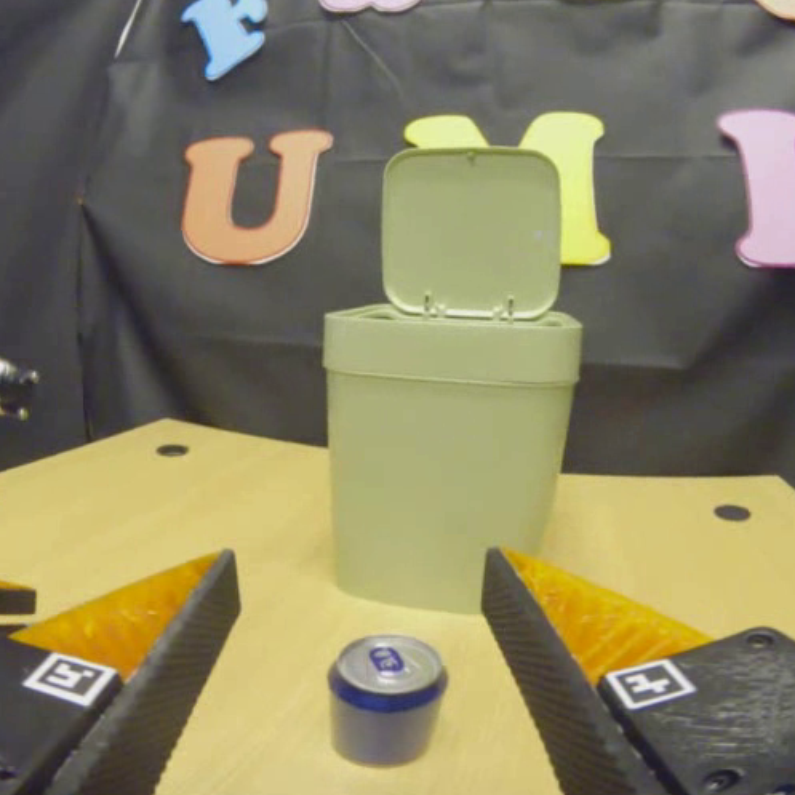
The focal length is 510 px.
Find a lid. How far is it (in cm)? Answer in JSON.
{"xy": [467, 202], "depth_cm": 52.0}
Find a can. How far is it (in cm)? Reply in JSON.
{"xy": [368, 706], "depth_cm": 18.9}
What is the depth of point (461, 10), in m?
0.801
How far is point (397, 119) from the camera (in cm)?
86.8
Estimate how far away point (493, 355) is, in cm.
35.0
